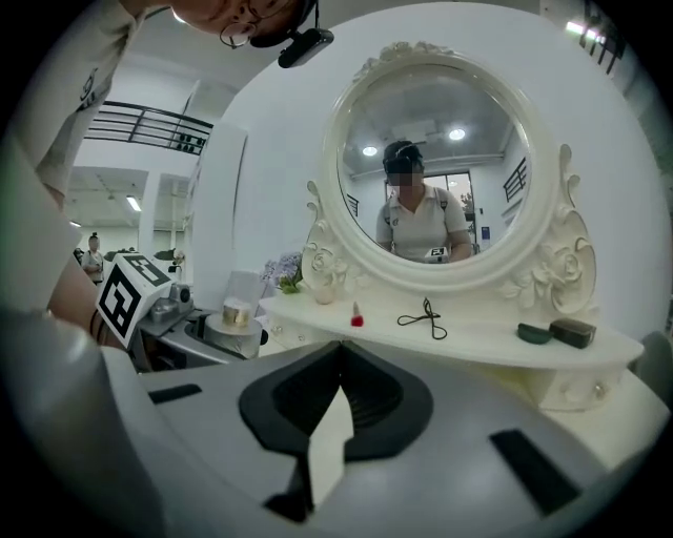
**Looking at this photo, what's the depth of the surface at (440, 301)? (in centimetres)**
It's about 25.2 cm away.

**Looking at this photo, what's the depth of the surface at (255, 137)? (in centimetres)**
It's about 79.0 cm away.

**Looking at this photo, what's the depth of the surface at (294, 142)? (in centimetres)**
It's about 52.9 cm away.

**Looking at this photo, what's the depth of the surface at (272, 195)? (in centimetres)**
It's about 61.3 cm away.

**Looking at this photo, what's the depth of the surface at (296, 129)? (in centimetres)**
It's about 52.8 cm away.

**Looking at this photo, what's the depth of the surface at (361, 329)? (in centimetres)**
It's about 22.3 cm away.

